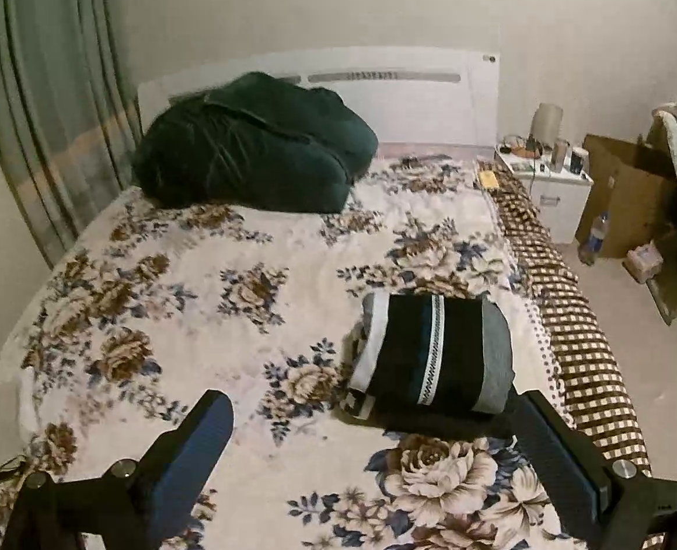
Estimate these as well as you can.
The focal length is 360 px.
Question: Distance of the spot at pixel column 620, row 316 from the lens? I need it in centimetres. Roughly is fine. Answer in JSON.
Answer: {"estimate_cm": 137}

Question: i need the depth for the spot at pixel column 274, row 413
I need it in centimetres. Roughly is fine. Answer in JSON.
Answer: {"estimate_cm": 65}

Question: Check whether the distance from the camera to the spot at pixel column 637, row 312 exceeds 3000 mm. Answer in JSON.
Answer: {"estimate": false}

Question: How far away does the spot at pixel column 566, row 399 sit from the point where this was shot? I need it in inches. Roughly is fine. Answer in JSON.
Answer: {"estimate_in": 23}

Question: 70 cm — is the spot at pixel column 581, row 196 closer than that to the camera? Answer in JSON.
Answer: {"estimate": false}

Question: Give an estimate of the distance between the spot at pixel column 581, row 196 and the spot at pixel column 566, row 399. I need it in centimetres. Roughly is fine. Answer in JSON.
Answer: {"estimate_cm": 133}

